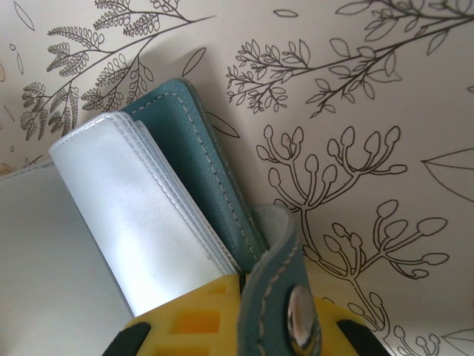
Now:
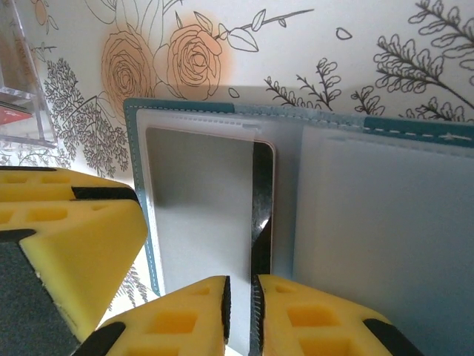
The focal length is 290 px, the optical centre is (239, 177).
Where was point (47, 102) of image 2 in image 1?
out of view
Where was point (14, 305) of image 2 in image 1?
out of view
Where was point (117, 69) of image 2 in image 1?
out of view
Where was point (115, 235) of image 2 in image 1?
out of view
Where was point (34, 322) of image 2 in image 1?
out of view
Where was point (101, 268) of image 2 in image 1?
out of view
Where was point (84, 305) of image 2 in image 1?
out of view
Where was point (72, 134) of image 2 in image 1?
out of view
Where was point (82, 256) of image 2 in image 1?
out of view
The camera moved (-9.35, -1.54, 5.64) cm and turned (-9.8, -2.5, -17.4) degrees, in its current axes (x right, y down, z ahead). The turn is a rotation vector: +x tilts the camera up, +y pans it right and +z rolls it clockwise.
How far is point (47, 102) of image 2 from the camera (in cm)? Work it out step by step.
In image 1: out of view, so can't triangulate
Depth: about 18.1 cm
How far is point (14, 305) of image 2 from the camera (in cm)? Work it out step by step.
In image 1: out of view, so can't triangulate
Depth: about 6.9 cm
